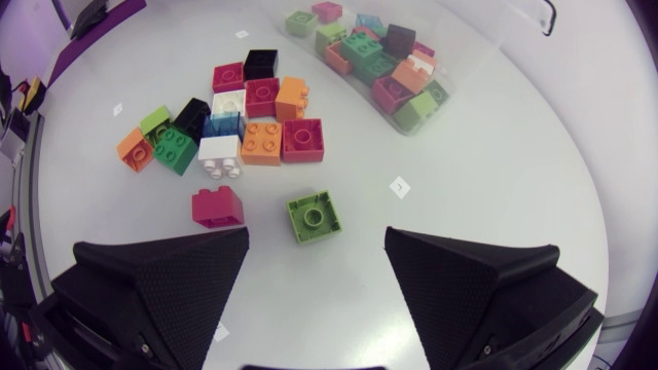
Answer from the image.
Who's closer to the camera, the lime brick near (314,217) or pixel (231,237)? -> pixel (231,237)
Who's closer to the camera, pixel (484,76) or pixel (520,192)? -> pixel (520,192)
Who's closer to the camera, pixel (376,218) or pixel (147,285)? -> pixel (147,285)
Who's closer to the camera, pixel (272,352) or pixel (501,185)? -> pixel (272,352)
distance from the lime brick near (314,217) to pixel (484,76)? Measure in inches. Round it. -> 14 inches
